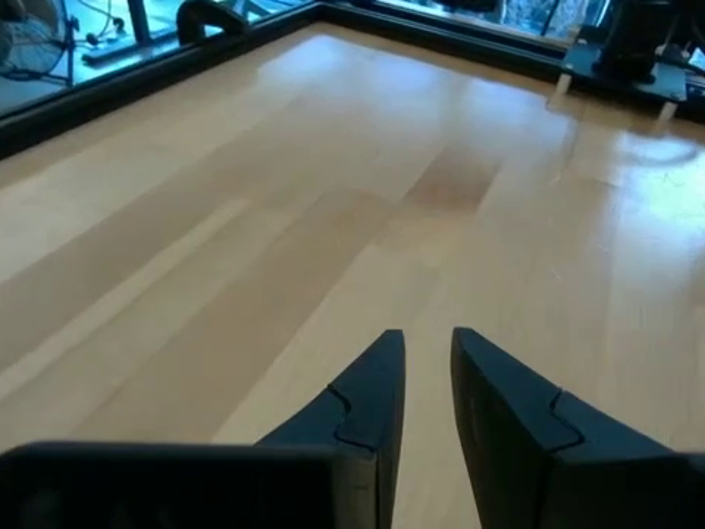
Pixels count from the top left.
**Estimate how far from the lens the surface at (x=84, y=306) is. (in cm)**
I'd say 23.7 centimetres.

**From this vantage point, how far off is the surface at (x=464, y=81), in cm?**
50.8 centimetres or so.

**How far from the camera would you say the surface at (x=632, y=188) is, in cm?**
Somewhere near 37.0 centimetres.

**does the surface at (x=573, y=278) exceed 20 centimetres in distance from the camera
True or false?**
true

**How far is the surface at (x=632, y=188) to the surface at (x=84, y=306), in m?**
approx 0.387 metres

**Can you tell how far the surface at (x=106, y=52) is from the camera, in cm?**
I'd say 272.8 centimetres.

